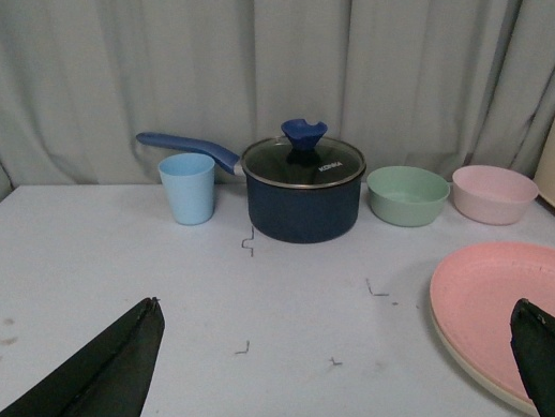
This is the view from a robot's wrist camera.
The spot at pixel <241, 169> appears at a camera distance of 607 mm.
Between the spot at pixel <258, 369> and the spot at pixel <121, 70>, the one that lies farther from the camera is the spot at pixel <121, 70>.
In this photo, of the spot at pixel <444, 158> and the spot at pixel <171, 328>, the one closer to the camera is the spot at pixel <171, 328>.
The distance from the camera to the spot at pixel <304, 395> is 375 mm.
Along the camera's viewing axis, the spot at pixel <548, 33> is 566 mm out.
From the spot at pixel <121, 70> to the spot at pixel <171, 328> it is 364 mm.
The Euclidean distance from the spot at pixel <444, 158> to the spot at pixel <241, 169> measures 334 mm.
